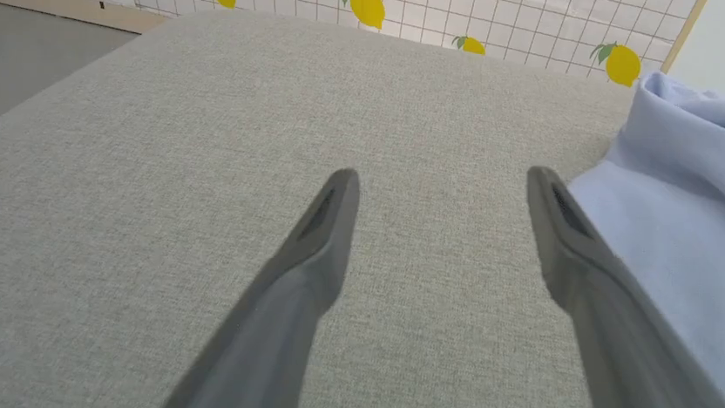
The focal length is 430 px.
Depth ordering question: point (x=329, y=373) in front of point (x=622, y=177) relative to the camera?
Yep.

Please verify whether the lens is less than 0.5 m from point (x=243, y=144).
Yep.

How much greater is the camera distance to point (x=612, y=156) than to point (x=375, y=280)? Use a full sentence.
Point (x=612, y=156) is farther from the camera than point (x=375, y=280) by 0.052 m.

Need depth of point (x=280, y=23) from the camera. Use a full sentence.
In this image, the depth of point (x=280, y=23) is roughly 0.444 m.

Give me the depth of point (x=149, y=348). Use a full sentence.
The scene depth at point (x=149, y=348) is 0.195 m.

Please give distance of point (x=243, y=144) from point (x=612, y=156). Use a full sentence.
From point (x=243, y=144) to point (x=612, y=156) it is 0.248 m.

